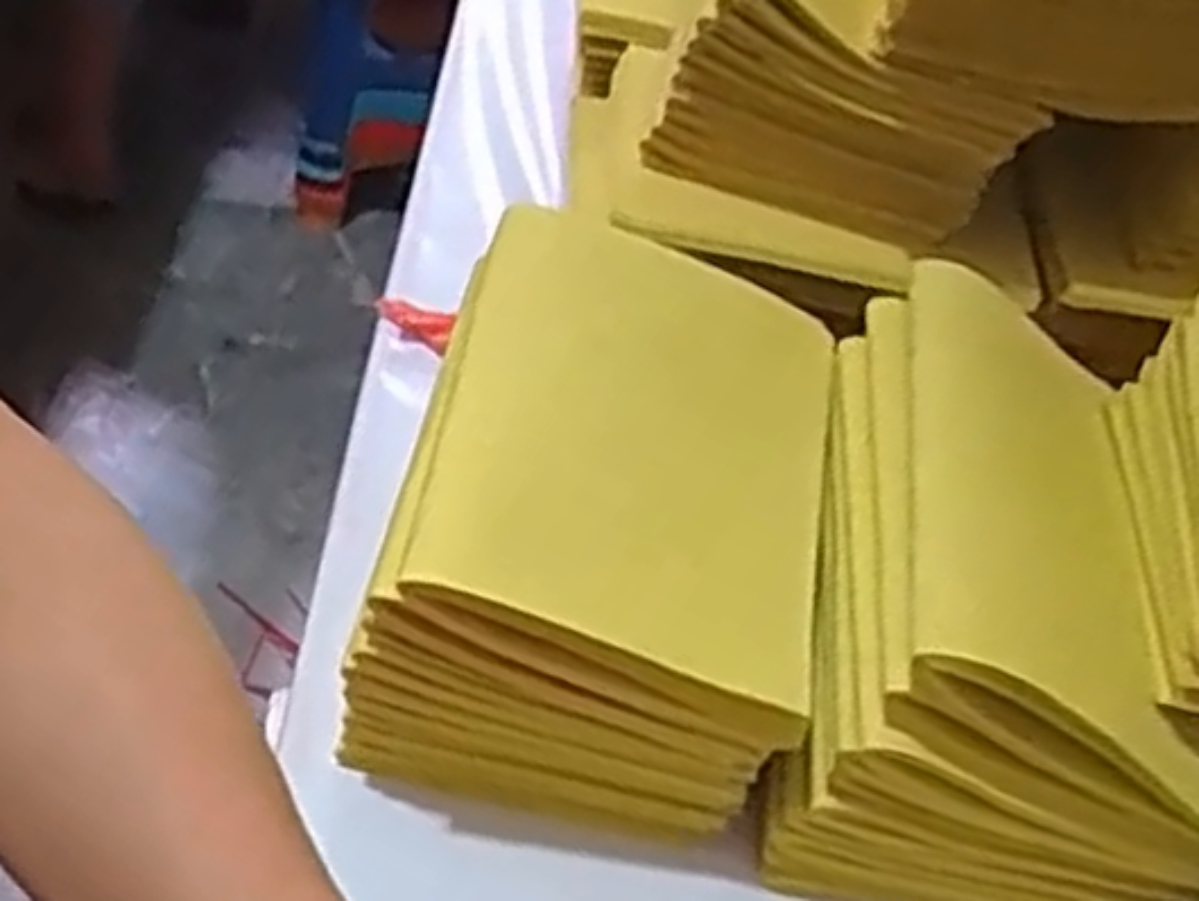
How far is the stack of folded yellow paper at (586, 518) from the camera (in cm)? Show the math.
Edges: (712, 265), (531, 806)
Actual span: about 17.2 cm
Apparent span = sqrt((712 - 531)^2 + (806 - 265)^2) = 570 px
Focal length: about 1530 px
Distance from the camera = focal length * actual span / apparent span = 1530 * 17.2 / 570 = 46.2 cm
